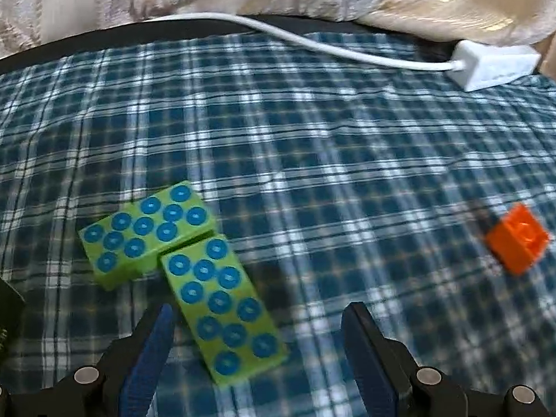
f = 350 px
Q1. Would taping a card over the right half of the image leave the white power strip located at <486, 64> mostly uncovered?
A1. No.

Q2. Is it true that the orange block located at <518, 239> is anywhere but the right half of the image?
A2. No.

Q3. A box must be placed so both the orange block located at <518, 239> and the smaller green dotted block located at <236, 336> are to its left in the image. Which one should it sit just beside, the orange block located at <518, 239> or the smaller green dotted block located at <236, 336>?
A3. The orange block.

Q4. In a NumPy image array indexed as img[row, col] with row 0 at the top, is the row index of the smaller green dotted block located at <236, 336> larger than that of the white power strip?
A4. Yes.

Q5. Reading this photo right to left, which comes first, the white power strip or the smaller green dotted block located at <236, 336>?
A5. The white power strip.

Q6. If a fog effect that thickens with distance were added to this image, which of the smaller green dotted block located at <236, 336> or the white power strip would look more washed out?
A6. The white power strip.

